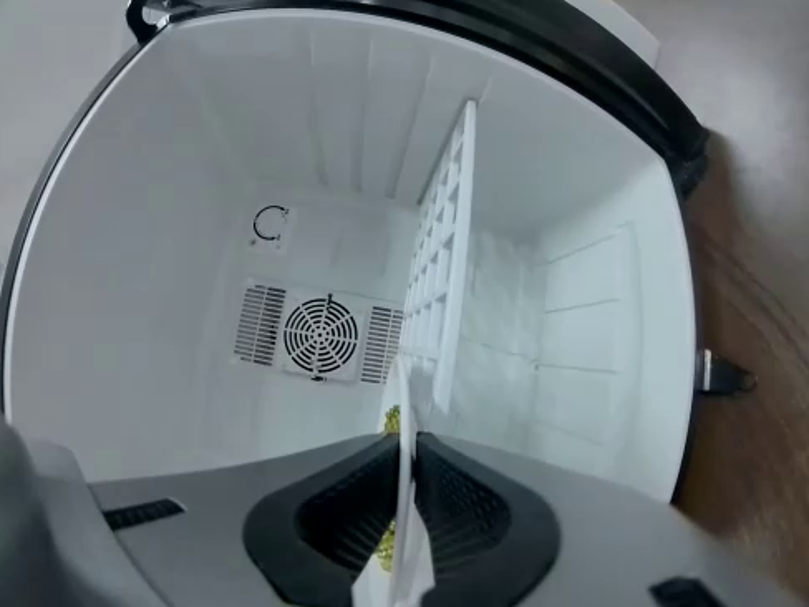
Query: Hey, how wide's the round fan grille in centimetres? Round it. Tell me briefly.
Result: It measures about 8 cm.
